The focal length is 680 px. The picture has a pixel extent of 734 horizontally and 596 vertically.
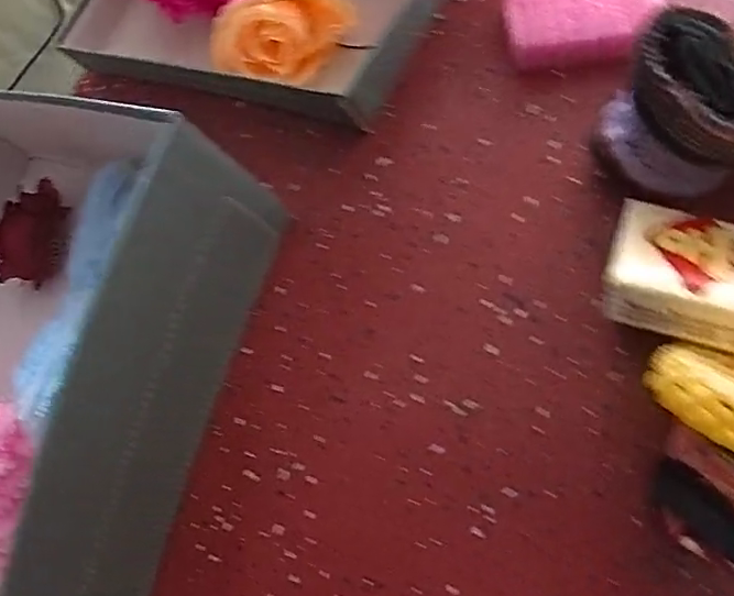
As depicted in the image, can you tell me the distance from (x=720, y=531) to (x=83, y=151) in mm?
327

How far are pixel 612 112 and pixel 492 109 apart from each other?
57 mm

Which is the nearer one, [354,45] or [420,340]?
[420,340]

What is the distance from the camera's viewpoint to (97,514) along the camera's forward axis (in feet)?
0.759

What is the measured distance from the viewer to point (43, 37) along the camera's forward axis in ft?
1.920

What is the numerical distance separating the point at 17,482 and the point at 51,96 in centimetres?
16.9

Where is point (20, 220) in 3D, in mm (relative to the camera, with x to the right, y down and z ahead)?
(-175, -46, 313)

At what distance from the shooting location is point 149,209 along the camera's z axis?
217 millimetres

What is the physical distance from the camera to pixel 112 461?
0.765 feet

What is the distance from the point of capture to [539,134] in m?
0.276

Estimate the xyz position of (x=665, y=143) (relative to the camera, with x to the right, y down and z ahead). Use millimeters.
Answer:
(102, -58, 219)

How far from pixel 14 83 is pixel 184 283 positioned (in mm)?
484

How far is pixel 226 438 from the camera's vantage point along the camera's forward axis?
28.8 cm

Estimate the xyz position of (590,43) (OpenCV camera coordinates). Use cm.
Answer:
(9.0, -11.1, 26.2)

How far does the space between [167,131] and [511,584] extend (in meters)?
0.202

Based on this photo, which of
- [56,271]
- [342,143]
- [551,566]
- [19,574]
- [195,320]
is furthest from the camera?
[56,271]

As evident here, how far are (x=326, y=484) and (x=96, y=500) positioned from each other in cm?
9.2

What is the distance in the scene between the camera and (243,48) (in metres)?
0.298

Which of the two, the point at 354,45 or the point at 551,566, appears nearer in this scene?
the point at 551,566

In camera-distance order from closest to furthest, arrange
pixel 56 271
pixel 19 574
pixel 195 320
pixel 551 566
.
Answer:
pixel 19 574, pixel 551 566, pixel 195 320, pixel 56 271

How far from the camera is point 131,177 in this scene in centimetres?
29.3

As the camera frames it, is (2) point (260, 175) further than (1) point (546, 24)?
Yes

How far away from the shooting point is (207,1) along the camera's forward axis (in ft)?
1.022
